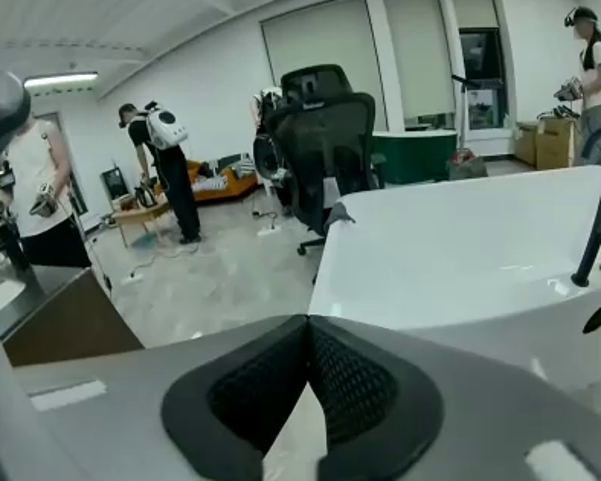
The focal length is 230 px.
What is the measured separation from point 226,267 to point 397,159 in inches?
79.25

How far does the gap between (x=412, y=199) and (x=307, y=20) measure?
3076mm

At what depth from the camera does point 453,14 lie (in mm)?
1637

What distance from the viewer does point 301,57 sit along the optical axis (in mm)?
2495

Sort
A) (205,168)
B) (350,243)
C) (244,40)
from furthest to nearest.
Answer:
(205,168), (244,40), (350,243)

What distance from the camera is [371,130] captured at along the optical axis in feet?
3.005

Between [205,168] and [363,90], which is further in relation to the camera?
[205,168]

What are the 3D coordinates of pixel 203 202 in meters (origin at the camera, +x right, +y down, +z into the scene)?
(-1.535, -0.568, 3.453)

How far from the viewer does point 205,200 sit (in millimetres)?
3443

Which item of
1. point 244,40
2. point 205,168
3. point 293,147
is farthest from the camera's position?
point 205,168

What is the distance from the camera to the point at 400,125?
2.580 meters

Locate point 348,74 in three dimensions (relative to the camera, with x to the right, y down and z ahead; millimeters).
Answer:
(629, -2165, 2476)

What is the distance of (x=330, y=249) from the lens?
65.9 centimetres

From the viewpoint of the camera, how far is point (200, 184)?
321.7 cm

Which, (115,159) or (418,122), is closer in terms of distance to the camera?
(418,122)

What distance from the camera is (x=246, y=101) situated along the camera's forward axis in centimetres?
295.4

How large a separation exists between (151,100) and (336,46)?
3283mm

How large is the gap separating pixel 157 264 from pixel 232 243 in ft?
2.489

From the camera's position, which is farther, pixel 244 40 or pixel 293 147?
pixel 244 40

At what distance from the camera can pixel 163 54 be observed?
104.93 inches

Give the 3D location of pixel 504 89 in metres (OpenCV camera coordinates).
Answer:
(2.798, -1.931, 2.027)

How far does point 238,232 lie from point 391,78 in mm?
2623

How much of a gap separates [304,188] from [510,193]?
93.5 cm
